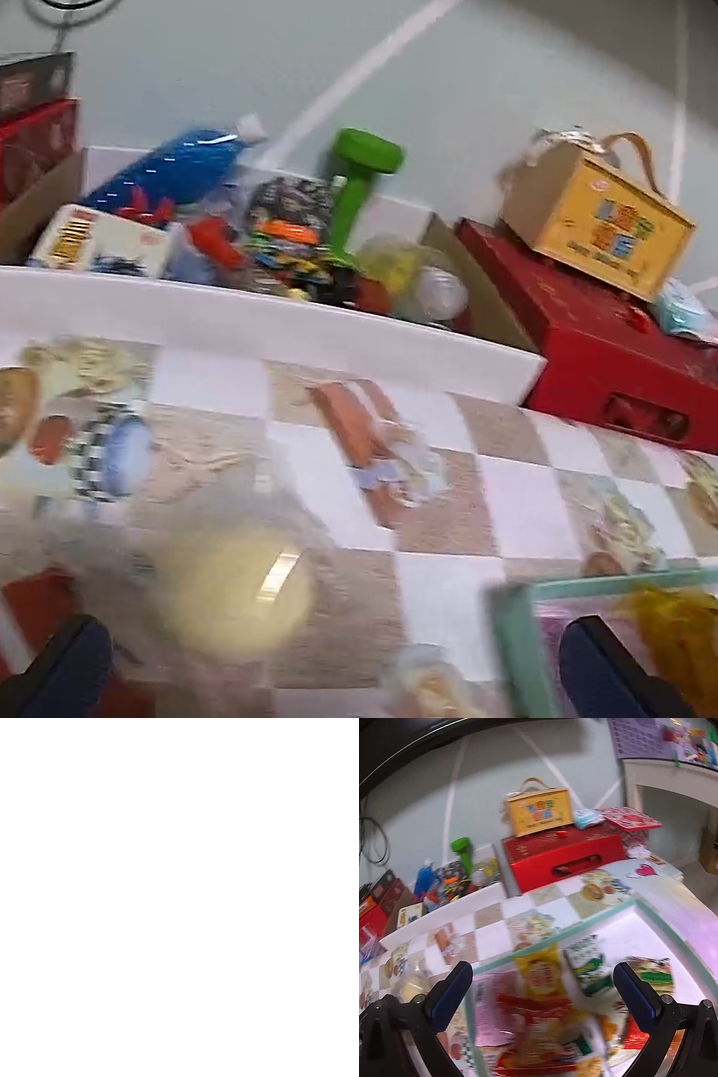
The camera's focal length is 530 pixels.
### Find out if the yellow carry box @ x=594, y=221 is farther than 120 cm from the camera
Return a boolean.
False

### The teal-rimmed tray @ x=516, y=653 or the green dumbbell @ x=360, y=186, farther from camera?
green dumbbell

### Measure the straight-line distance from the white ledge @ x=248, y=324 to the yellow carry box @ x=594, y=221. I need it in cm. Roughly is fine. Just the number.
43

